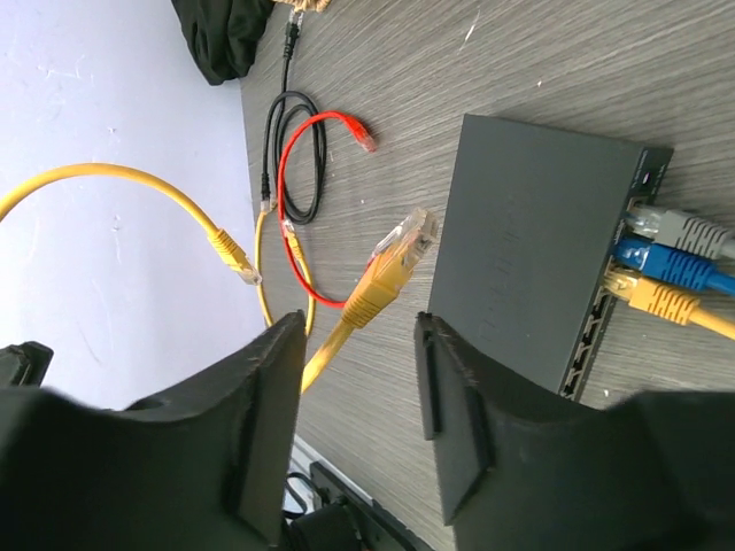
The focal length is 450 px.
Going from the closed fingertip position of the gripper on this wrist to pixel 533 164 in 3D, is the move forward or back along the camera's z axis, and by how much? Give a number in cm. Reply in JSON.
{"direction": "forward", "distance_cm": 6.1}

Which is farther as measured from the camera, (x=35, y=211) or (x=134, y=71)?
(x=134, y=71)

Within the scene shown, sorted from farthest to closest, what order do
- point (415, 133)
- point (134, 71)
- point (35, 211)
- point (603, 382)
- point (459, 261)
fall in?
1. point (134, 71)
2. point (35, 211)
3. point (415, 133)
4. point (459, 261)
5. point (603, 382)

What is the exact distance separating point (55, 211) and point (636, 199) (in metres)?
0.64

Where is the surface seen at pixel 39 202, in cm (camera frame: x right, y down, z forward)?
(-41.3, -9.1, 55.7)

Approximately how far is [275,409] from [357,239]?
11.75 inches

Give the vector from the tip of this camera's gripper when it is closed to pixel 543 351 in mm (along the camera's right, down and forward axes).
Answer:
(88, 19, 68)

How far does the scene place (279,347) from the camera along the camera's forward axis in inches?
4.49

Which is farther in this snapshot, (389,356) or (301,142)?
(301,142)

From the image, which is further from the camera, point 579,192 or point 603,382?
point 603,382

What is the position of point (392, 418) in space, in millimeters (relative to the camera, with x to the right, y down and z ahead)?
(20, 124, 387)

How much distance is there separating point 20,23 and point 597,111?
66.4 cm

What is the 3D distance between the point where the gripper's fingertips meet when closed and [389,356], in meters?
0.24

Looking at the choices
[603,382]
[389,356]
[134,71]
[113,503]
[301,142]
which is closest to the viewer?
[113,503]

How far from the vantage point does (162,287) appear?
0.64 m

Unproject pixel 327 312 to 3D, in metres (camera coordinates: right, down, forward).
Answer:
(-0.043, 0.039, 0.466)

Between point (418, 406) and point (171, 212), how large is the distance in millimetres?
471

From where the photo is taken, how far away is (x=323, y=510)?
45.4 cm

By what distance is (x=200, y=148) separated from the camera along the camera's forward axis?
2.150 feet

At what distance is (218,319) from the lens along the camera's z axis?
2.234ft

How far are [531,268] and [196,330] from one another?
0.56 m

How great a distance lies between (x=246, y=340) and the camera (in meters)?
0.70

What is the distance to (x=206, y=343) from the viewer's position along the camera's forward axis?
0.67 metres

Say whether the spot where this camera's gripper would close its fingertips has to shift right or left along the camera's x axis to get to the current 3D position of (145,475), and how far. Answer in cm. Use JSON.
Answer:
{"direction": "left", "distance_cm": 2.4}

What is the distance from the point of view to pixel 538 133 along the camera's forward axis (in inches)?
8.12

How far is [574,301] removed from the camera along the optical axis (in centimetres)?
20.0

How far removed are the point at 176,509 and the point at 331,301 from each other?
0.39m
